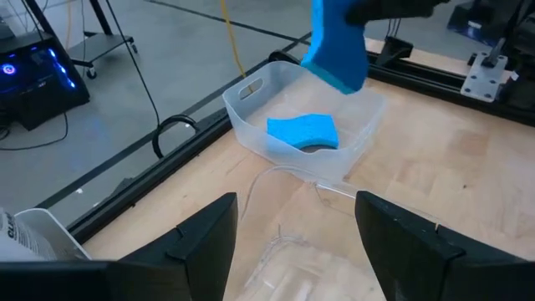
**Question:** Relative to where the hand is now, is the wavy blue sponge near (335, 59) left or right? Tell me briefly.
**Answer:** Going by the photo, right.

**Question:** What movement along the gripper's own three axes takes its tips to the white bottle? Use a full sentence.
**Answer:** The move is 193 mm to the left, 79 mm down and 67 mm forward.

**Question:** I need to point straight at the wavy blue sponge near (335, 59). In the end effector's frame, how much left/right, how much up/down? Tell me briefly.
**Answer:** It's 49 mm to the right and 51 mm up.

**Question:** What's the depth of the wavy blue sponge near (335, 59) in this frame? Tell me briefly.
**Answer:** 245 mm from the camera.

